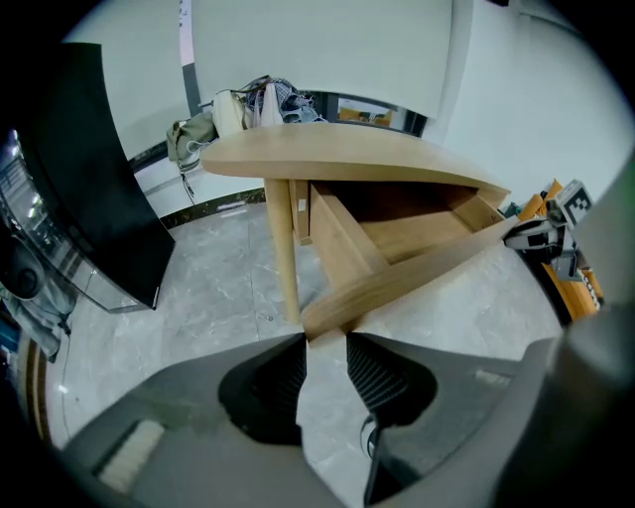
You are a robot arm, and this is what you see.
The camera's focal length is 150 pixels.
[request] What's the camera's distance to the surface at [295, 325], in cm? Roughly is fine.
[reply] Along the camera's viewing axis, the surface at [295, 325] is 44 cm out.
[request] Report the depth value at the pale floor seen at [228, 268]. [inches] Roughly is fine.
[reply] The pale floor seen at [228, 268] appears at a camera distance of 22 in.
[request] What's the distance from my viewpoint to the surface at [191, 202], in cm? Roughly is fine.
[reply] The depth of the surface at [191, 202] is 68 cm.
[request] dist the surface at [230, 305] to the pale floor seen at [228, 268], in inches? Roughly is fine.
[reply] The straight-line distance between the surface at [230, 305] and the pale floor seen at [228, 268] is 7 in.
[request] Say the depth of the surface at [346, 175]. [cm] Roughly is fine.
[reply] The surface at [346, 175] sits 11 cm from the camera.
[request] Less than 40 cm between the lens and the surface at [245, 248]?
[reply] no
